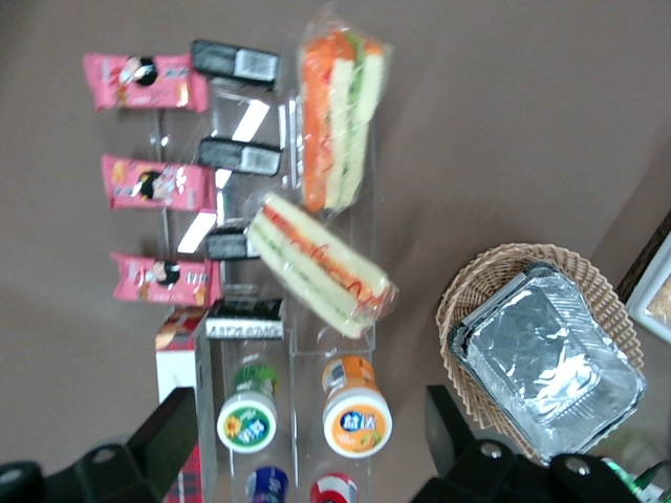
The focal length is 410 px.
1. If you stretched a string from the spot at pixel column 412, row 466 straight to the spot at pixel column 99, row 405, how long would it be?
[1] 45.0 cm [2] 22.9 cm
1
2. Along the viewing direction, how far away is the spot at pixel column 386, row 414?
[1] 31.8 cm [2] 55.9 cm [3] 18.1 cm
1
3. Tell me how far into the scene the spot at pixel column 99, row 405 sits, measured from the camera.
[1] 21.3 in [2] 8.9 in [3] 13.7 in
1
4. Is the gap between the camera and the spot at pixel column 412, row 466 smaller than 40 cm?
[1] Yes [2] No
2
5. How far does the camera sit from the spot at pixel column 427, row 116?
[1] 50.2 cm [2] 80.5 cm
1
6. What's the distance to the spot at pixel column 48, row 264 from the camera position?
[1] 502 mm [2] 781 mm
1
